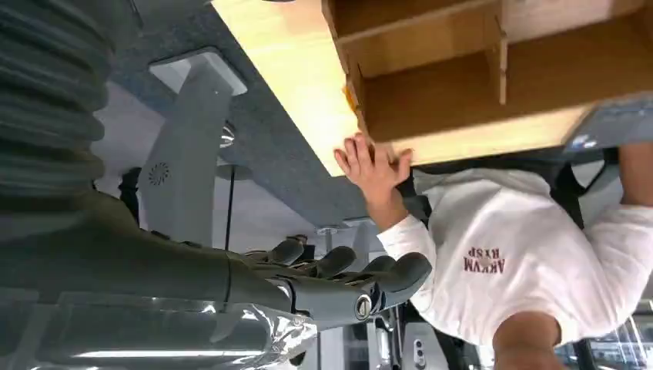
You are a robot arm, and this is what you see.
Q: Point <393, 242> or point <486, 116>: which one is farther away from the camera?
[A] point <486, 116>
[B] point <393, 242>
A: B
Q: Tell me: point <426, 183> or point <420, 44>, which is nearer the camera?
[A] point <420, 44>
[B] point <426, 183>
A: A
Q: Is the distance from the camera to point <395, 162> smaller than the distance from the camera to point <381, 49>?
[A] No
[B] Yes
A: A
